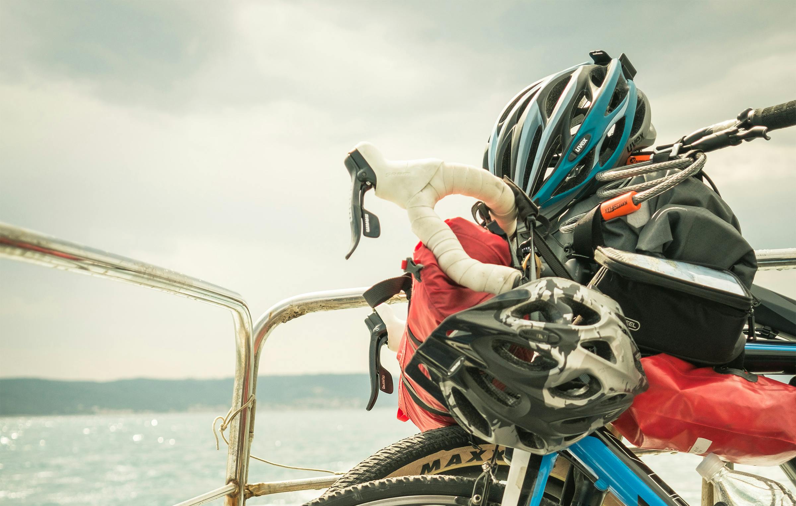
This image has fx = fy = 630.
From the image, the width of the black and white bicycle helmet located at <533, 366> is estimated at 9.1 inches.
